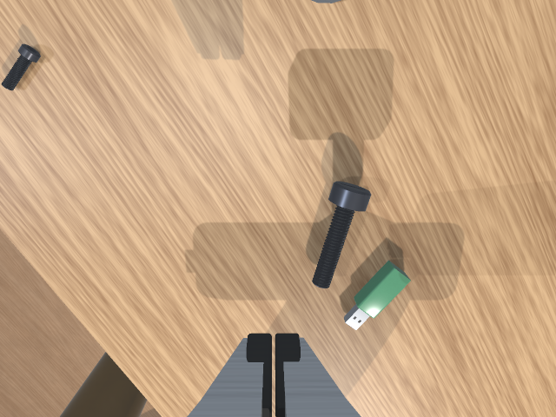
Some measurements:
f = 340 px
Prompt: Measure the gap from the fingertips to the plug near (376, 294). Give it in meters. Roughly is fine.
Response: My estimate: 0.09 meters.

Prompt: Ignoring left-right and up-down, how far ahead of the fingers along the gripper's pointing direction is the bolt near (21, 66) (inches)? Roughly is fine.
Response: 3 inches along the approach axis.

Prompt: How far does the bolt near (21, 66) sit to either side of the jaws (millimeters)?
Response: Something like 113 millimeters to the left.

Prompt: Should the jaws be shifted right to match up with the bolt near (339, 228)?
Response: yes

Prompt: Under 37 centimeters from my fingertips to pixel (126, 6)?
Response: yes

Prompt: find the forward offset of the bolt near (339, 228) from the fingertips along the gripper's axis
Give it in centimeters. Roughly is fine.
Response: 6 centimeters in the pointing direction.

